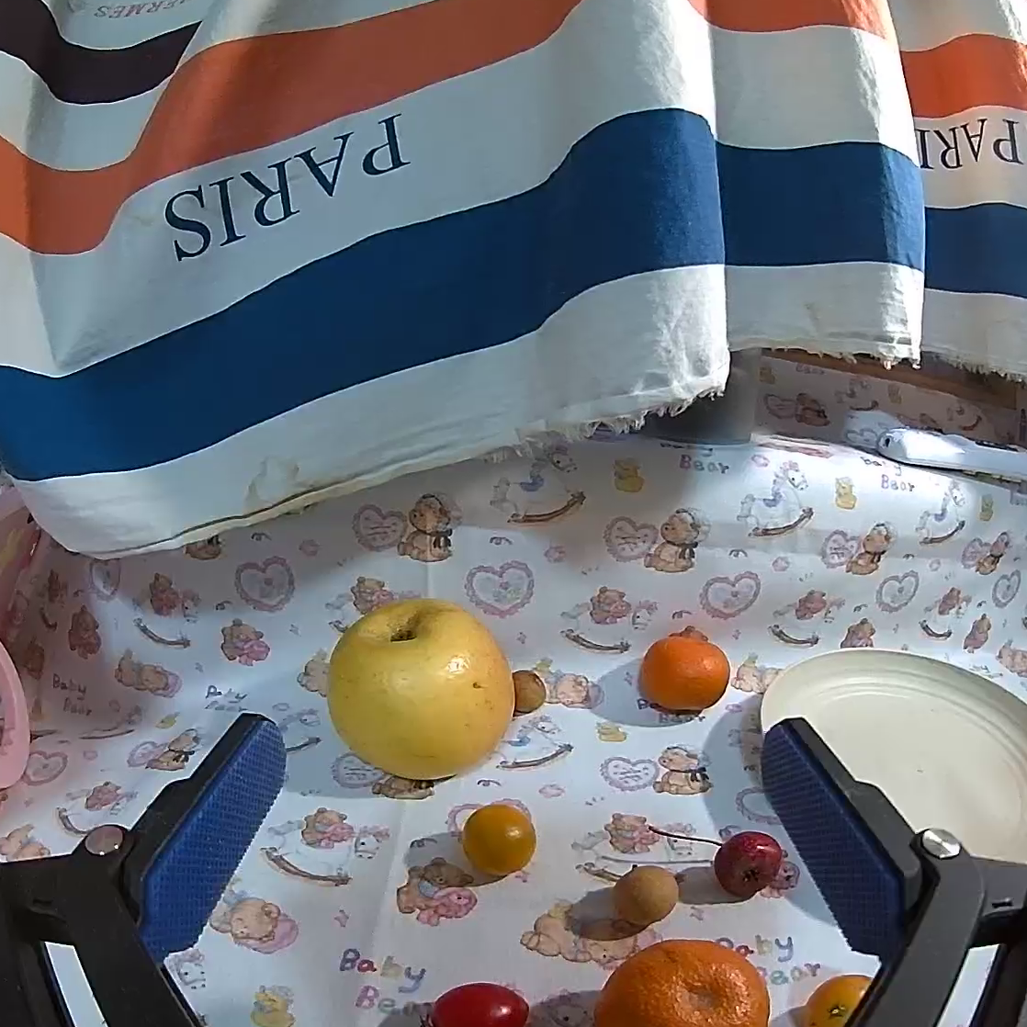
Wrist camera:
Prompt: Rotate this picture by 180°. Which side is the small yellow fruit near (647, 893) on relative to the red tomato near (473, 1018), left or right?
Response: Left

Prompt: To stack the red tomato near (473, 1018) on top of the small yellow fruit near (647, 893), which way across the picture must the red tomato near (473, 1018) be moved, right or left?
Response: Right

